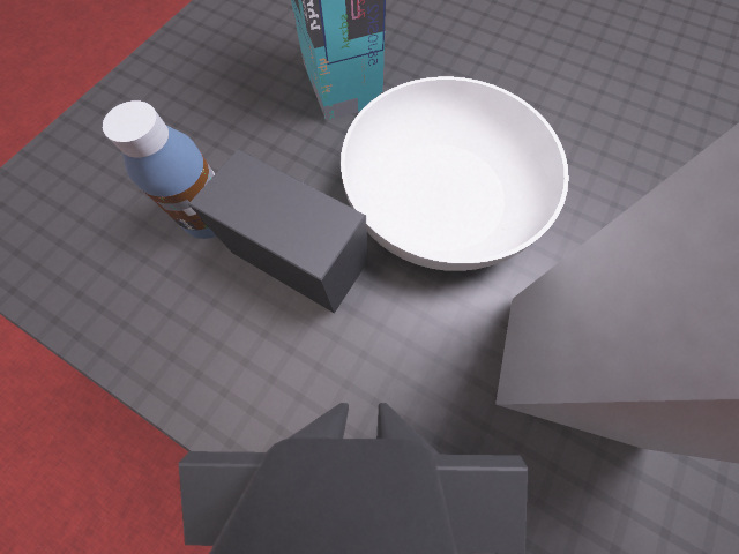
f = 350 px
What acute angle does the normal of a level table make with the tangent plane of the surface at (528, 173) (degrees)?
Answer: 41°.
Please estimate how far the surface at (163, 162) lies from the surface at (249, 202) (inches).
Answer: 2 inches.
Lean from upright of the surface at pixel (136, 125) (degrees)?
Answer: 90°.
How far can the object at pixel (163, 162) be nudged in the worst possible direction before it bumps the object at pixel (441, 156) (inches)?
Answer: 4 inches.
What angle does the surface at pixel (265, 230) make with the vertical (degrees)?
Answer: 90°.
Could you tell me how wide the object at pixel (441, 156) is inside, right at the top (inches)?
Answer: 6 inches.
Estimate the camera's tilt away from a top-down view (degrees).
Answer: 21°.
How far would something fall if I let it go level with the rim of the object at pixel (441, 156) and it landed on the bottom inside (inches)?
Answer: 2 inches.
